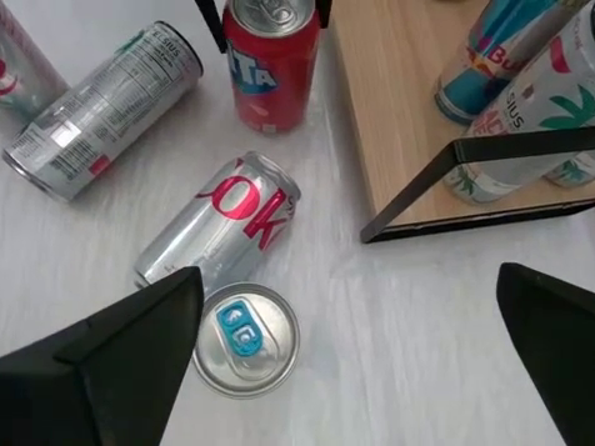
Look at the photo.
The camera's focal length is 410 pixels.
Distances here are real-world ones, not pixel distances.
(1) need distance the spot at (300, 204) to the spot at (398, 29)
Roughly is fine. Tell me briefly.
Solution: About 175 mm apart.
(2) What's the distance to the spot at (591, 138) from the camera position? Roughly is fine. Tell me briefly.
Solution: I'd estimate 176 mm.
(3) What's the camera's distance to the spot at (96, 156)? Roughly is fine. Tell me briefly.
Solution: It's roughly 296 mm from the lens.
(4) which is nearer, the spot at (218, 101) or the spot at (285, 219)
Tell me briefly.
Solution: The spot at (285, 219) is closest.
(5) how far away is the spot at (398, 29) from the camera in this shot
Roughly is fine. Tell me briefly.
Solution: Around 347 mm.
